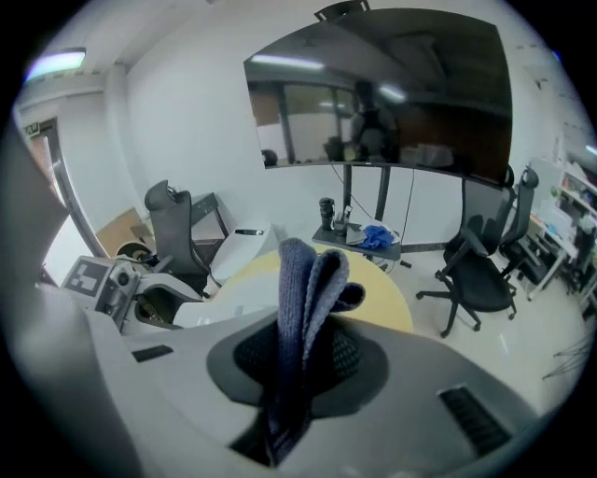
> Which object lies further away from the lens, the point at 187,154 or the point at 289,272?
The point at 187,154
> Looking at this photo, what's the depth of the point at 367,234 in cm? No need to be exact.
Around 67 cm
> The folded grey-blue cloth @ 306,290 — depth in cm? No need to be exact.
Around 8 cm
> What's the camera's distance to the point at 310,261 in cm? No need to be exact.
Around 9 cm
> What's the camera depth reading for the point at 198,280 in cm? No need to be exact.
Around 83 cm
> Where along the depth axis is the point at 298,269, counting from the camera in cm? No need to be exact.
Around 8 cm
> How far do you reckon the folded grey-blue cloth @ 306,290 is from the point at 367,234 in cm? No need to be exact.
Around 68 cm
